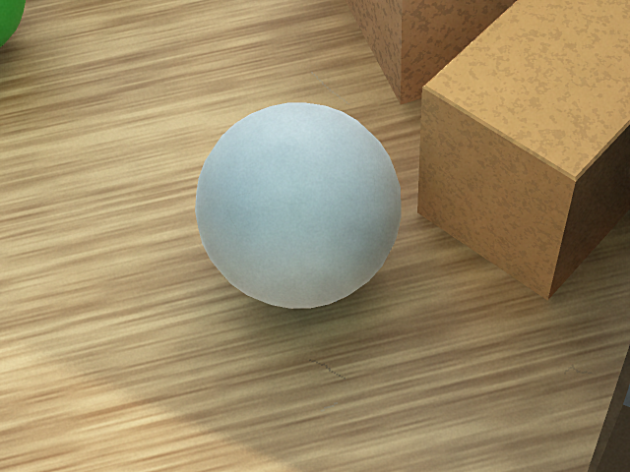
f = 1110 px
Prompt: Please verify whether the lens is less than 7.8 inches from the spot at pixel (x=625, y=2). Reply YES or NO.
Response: NO.

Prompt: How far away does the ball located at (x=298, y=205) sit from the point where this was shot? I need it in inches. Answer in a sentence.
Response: Judging by eye, the ball located at (x=298, y=205) is 12.8 inches from the camera.

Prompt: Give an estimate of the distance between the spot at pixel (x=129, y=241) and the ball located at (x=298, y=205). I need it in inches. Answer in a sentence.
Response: As the crow flies, the spot at pixel (x=129, y=241) to the ball located at (x=298, y=205) is 3.7 inches.

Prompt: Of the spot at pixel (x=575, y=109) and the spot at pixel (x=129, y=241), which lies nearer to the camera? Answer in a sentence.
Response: Looking at the spot at pixel (x=575, y=109) and the spot at pixel (x=129, y=241), the camera sits closer to the spot at pixel (x=575, y=109).

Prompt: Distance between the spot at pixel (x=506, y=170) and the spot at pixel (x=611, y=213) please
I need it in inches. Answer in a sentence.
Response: The distance separating the spot at pixel (x=506, y=170) and the spot at pixel (x=611, y=213) is roughly 2.2 inches.

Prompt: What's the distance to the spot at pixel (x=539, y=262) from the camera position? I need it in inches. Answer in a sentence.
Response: The distance from the camera to the spot at pixel (x=539, y=262) is 14.1 inches.

